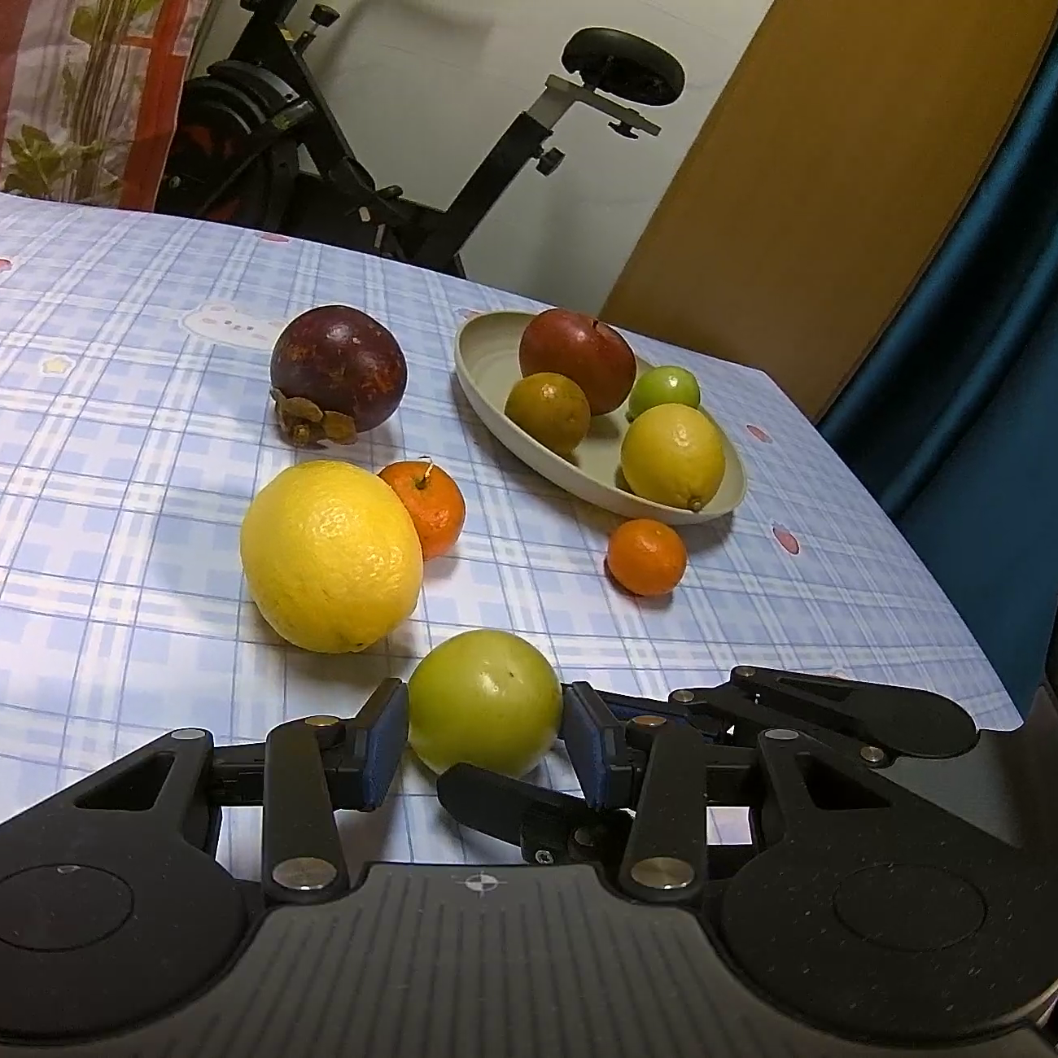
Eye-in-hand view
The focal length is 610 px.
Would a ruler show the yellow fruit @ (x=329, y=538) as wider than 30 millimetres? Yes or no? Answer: yes
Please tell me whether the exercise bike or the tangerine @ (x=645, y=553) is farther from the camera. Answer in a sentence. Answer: Between the tangerine @ (x=645, y=553) and the exercise bike, the one that lies farther from the camera is the exercise bike.
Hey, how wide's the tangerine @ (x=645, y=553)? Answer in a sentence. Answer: The tangerine @ (x=645, y=553) has a width of 37 millimetres.
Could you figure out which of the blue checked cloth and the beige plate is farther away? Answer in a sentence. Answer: Of the blue checked cloth and the beige plate, the more distant from the viewpoint is the beige plate.
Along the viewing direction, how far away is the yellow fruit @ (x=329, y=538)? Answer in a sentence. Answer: The yellow fruit @ (x=329, y=538) sits 162 millimetres from the camera.
